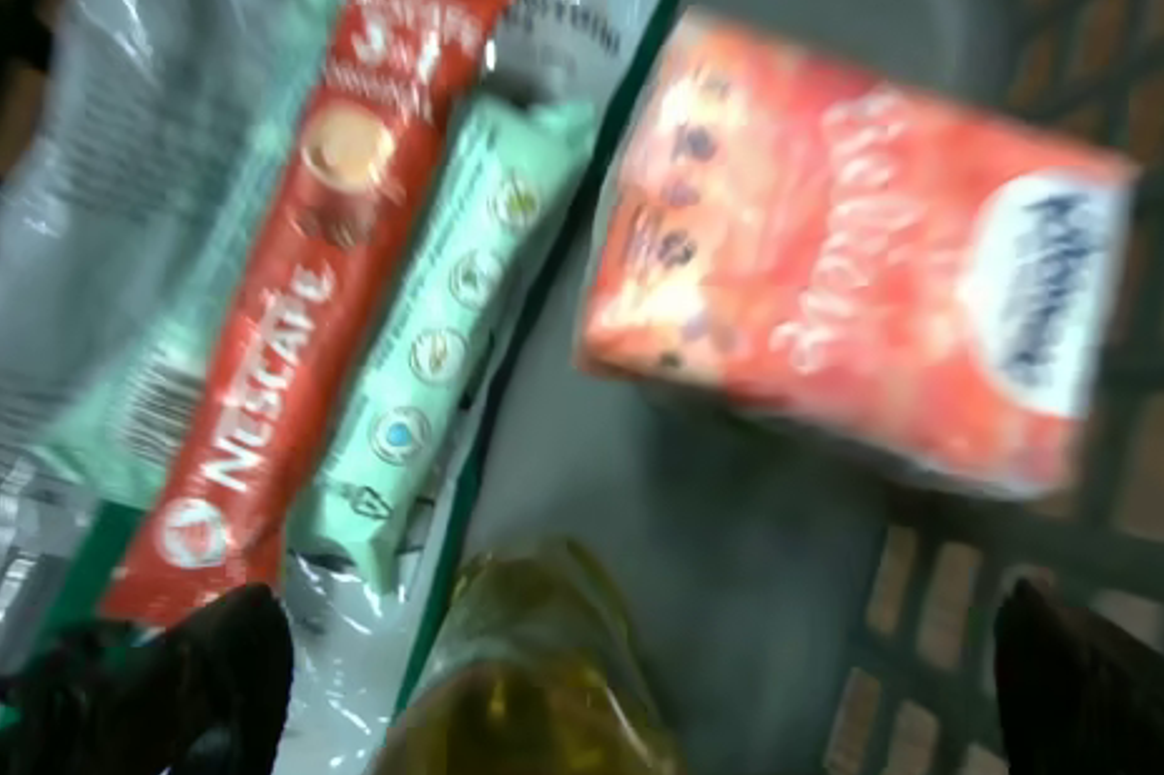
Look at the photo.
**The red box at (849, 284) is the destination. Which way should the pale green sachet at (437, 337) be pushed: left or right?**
right

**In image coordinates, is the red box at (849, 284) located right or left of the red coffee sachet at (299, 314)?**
right

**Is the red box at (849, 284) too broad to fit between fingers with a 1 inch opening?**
Yes.

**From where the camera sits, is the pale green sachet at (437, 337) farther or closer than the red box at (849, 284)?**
farther

